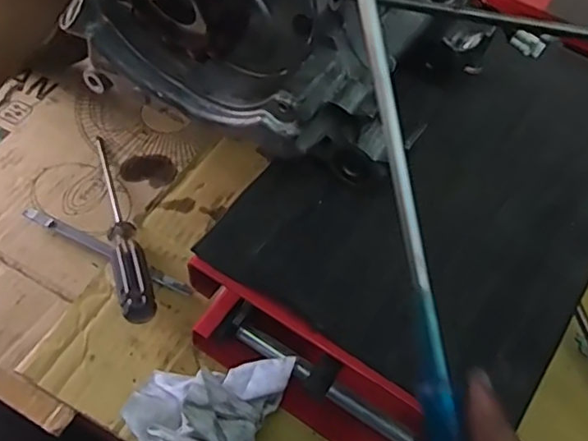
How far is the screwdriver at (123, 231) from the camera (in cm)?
55.7
